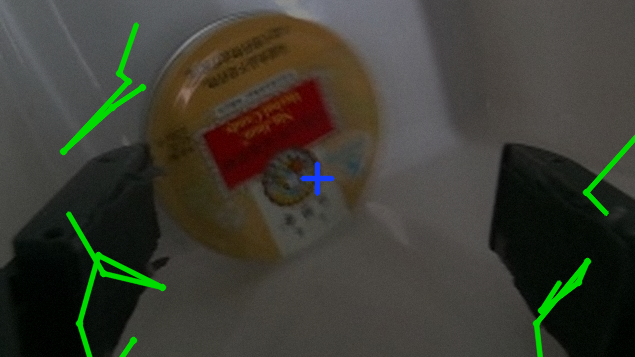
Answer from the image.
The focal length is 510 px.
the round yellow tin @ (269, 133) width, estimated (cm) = 7.6
